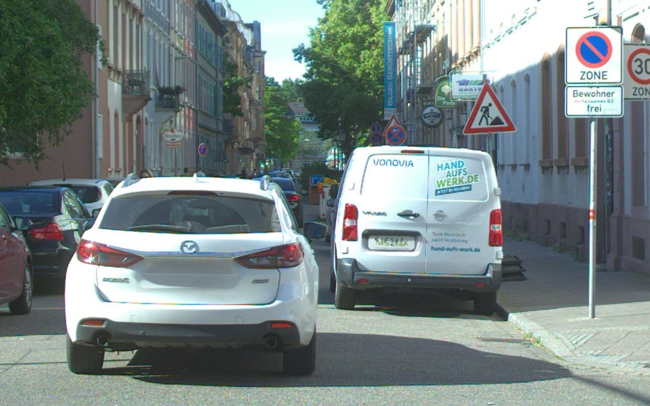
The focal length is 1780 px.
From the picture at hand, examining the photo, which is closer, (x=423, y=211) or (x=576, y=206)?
(x=423, y=211)

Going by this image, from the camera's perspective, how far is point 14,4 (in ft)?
97.9

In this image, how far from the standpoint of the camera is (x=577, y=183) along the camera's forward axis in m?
32.6

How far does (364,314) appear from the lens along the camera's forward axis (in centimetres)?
1965

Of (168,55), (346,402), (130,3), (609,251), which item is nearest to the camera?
(346,402)

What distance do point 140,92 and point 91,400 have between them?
54.2 meters

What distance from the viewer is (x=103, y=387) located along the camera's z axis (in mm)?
12261

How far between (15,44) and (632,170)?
10.4m

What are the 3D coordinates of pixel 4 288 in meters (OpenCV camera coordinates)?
(-3.10, 0.82, 17.40)

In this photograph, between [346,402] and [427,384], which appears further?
[427,384]

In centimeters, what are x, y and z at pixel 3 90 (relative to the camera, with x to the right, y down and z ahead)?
(-535, -185, 2989)

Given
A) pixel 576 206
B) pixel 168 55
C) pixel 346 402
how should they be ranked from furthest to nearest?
pixel 168 55
pixel 576 206
pixel 346 402

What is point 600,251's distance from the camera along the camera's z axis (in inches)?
1168

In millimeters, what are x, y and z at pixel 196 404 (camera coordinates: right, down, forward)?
(-825, 1282, 11502)

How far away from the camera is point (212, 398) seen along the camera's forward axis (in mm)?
11682

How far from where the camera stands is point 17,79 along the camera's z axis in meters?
30.3

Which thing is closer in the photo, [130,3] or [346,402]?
[346,402]

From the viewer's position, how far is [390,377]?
1335cm

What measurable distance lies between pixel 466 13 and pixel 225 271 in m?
48.2

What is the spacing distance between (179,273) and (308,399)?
128cm

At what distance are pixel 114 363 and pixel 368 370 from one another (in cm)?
196

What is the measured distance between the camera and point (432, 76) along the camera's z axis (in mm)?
60174

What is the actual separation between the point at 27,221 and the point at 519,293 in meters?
6.32
